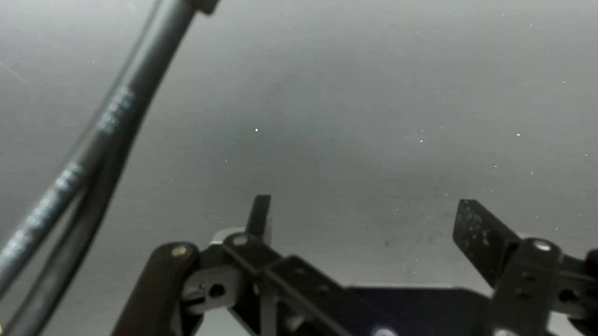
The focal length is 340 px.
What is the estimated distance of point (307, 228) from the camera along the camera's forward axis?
1.503 ft

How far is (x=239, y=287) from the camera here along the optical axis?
116 millimetres

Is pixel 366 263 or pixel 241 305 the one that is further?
pixel 366 263

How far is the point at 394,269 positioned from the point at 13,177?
503 mm

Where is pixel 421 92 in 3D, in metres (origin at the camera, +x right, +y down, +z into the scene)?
(0.140, -0.090, 0.399)

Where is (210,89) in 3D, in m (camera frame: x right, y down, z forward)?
(-0.101, -0.090, 0.385)

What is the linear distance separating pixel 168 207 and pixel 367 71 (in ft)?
0.967

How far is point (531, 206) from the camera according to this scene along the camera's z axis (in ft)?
1.528

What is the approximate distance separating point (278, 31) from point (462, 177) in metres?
0.291

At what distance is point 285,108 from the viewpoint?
397 millimetres

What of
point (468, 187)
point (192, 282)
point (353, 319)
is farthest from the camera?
point (468, 187)

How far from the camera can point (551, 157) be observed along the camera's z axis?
0.439 meters

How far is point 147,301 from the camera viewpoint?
86 millimetres

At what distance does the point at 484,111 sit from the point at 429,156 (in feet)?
0.268

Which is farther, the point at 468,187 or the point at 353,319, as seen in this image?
the point at 468,187

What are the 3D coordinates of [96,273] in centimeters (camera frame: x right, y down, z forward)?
(-27.8, 14.0, 46.8)

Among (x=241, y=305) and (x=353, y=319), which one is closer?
(x=353, y=319)

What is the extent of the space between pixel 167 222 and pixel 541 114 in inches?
19.13

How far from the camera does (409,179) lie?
44.0 centimetres

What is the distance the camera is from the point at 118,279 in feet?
1.552

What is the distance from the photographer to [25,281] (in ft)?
1.537

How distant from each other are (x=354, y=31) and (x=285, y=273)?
1.104ft

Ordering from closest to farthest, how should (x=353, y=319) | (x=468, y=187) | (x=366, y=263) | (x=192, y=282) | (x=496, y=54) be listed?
(x=353, y=319), (x=192, y=282), (x=496, y=54), (x=468, y=187), (x=366, y=263)
